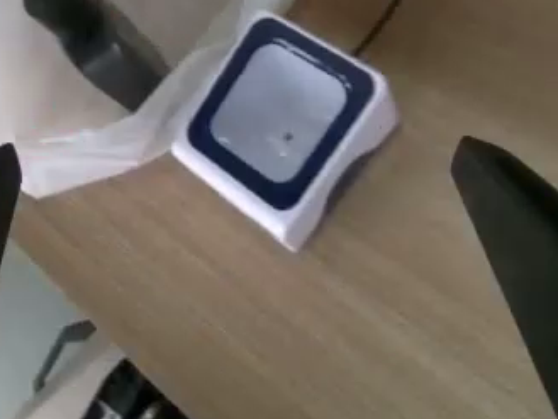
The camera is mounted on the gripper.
Say how far the point at <73, 277> is from the point at <150, 282>. Give it in centimeters. around 6.3cm
What's the camera depth reading for the point at <441, 27>, in centimeters? around 36.7cm
Distance from the point at <460, 258> to the point at <99, 302>, in centimeters? around 24.0cm
So how far away from us is the point at <460, 258> in this picture, in centimeters? around 34.4cm
The point at <150, 282> closer than 20cm to the lens? Return a boolean. false
How far away does the point at <99, 302> sit from the point where this was shot, in centimeters? around 38.8cm
What's the camera's distance to the point at <73, 277>, in centimeters? around 39.6cm
